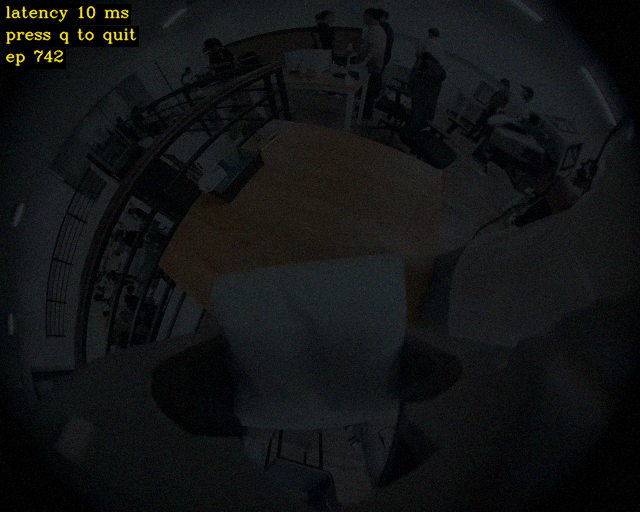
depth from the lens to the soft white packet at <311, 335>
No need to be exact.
Approx. 0.06 m
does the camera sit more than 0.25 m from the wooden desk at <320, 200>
Yes
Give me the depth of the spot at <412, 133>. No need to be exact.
Approx. 1.12 m
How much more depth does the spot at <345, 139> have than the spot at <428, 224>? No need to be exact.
Approx. 0.13 m
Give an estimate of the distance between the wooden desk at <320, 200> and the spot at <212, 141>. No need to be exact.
Approx. 0.83 m
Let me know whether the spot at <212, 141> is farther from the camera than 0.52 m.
Yes
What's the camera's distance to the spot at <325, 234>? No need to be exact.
Approx. 0.51 m
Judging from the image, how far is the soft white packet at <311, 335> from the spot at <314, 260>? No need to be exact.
Approx. 0.42 m
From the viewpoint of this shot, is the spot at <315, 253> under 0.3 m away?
No
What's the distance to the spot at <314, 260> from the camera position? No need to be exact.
Approx. 0.48 m
